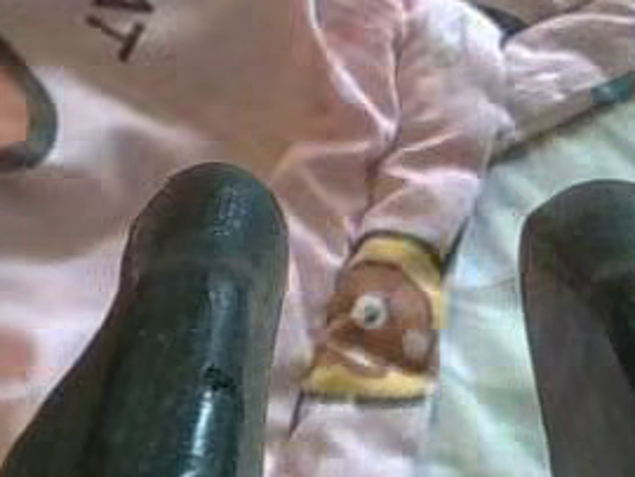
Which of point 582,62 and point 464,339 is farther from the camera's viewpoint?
point 582,62

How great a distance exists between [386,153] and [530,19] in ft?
0.49

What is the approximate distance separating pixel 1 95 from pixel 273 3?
0.11 m

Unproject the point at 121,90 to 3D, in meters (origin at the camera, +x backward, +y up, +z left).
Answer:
(-0.372, 0.058, 0.078)

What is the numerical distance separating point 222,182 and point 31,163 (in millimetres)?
257

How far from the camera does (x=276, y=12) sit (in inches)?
15.04

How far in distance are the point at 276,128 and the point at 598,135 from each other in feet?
0.58

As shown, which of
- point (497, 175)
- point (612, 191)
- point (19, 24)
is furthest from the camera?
point (497, 175)

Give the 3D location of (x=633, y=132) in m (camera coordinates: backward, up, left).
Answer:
(-0.466, 0.052, -0.155)

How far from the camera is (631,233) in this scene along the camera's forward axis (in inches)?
3.41

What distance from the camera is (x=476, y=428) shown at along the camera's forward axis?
339mm

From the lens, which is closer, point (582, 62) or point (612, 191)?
point (612, 191)

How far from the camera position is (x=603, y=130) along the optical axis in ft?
1.52

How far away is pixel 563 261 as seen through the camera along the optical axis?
0.09 metres

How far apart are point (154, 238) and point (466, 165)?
302mm

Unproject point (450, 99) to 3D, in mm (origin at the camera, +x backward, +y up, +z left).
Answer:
(-389, 57, -54)

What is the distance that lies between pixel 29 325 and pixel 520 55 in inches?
10.73

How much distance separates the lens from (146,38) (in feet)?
1.24

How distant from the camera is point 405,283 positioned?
355 millimetres

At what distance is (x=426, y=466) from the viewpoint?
0.33 m

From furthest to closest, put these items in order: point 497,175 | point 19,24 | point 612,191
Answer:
point 497,175
point 19,24
point 612,191

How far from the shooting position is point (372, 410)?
1.065ft

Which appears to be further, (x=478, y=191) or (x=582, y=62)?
(x=582, y=62)
